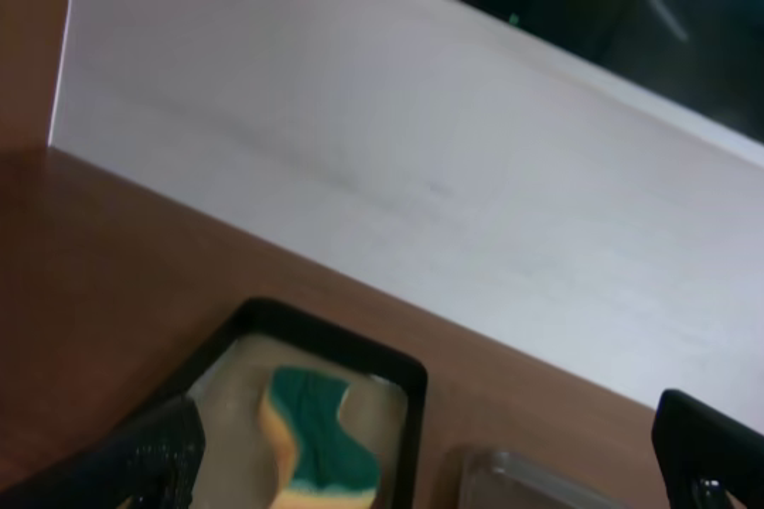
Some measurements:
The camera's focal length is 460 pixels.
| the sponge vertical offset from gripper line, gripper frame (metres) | 0.197 down |
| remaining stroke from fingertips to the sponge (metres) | 0.149 |
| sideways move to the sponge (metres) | 0.071 left |
